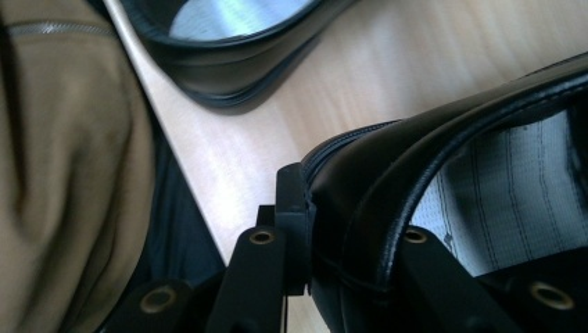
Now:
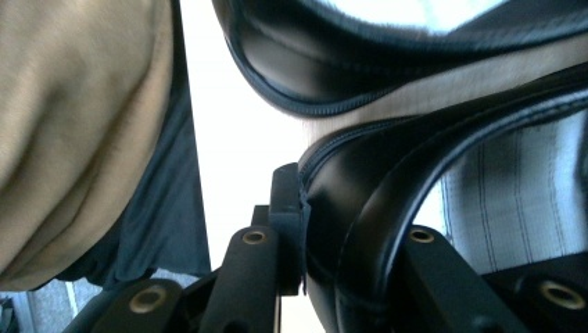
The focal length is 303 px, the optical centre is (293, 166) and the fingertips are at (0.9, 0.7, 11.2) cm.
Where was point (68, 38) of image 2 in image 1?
[74, 117]
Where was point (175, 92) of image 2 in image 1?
[157, 136]
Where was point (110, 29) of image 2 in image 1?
[98, 104]
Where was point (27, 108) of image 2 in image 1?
[60, 171]
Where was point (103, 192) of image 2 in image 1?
[126, 229]
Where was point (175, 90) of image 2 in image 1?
[156, 135]
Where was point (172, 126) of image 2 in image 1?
[163, 162]
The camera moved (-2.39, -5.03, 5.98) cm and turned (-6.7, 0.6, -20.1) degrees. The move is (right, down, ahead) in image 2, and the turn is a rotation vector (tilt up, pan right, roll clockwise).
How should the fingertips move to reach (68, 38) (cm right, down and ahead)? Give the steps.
Same point in image 1: (74, 117)
Lens distortion: small
Corrected for the turn = (74, 117) rotated by (6.7, -0.6, 20.1) degrees = (98, 2)
Disparity in y = 2 - 38 = -36 px
Pixels from centre = 2 - 166 = -164 px
Depth = (focal length * move down - pixels from centre * move ahead) / disparity = (303 * (-5.03) - (-164) * 5.98) / (-36) = (-1524.09 - (-980.72)) / (-36) = -543.37 / (-36) = 15.1 cm
Right of the camera ~ -11.4 cm
Down from the camera ~ -6.4 cm
Offset = (right, down, depth) - fingertips = (-11.4, -6.4, 15.1) - (0.9, 0.7, 11.2) = (-12.3, -7.1, 3.9) cm
Between the fingers? no
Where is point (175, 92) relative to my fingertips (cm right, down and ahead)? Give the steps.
Same point in image 1: (157, 136)
Lens distortion: small
Corrected for the turn = (157, 136) rotated by (6.7, -0.6, 20.1) degrees = (175, 53)
Disparity in y = 53 - 92 = -39 px
Pixels from centre = 53 - 166 = -113 px
Depth = (focal length * move down - pixels from centre * move ahead) / disparity = (303 * (-5.03) - (-113) * 5.98) / (-39) = (-1524.09 - (-675.74)) / (-39) = -848.35 / (-39) = 21.8 cm
Right of the camera = (x - centre x) * depth / focal length = (175 - 293) * 21.8 / 303 = -8.5 cm
Down from the camera = (y - centre y) * depth / focal length = (92 - 166) * 21.8 / 303 = -5.3 cm
Offset = (right, down, depth) - fingertips = (-8.5, -5.3, 21.8) - (0.9, 0.7, 11.2) = (-9.4, -6.0, 10.6) cm
Between the fingers? no
